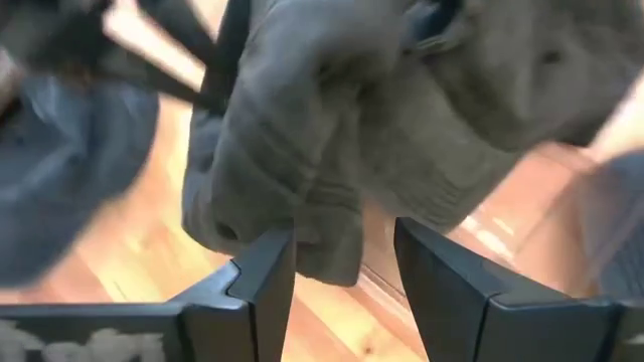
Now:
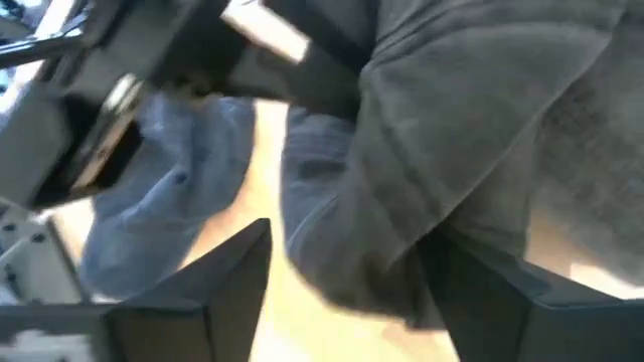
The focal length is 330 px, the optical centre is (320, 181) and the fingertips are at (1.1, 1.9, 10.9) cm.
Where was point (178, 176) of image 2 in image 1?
[72, 158]
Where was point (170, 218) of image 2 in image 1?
[60, 199]
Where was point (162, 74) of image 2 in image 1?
[44, 57]
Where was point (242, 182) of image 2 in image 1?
[140, 166]
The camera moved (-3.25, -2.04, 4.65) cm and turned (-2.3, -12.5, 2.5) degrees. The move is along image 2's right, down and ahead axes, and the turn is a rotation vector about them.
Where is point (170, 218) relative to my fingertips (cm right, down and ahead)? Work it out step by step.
Match in image 1: (60, 199)
Lens distortion: small
Without the rotation = (60, 199) rotated by (2.3, 12.5, -2.5) degrees = (162, 193)
Shift in y = 193 − 218 = -25 px
Pixels from centre = 193 − 181 = 12 px
Depth = (focal length × move down − pixels from centre × move ahead) / shift = (330 × (-2.04) − 12 × 4.65) / (-25) = (-673.2 − 55.8) / (-25) = -729 / (-25) = 29.2 cm
Right of the camera = (x − centre x) × depth / focal length = (170 − 320) × 29.2 / 330 = -13.3 cm
Down from the camera = (y − centre y) × depth / focal length = (218 − 181) × 29.2 / 330 = 3.3 cm
Offset = (right, down, depth) − fingertips = (-13.3, 3.3, 29.2) − (1.1, 1.9, 10.9) = (-14.4, 1.4, 18.3) cm
Would closing now pinch that exact spot? no
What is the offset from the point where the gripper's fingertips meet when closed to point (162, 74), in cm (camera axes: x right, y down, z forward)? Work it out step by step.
Match in image 1: (44, 57)
Lens distortion: small, but there's too little parallax to triangulate reliably
Depth by eye ≈ 9.0 cm
Right of the camera = (x − centre x) × depth / focal length = (162 − 320) × 9.0 / 330 = -4.3 cm
Down from the camera = (y − centre y) × depth / focal length = (74 − 181) × 9.0 / 330 = -2.9 cm
Offset = (right, down, depth) − fingertips = (-4.3, -2.9, 9.0) − (1.1, 1.9, 10.9) = (-5.4, -4.8, -1.9) cm
Would closing now pinch that exact spot? no
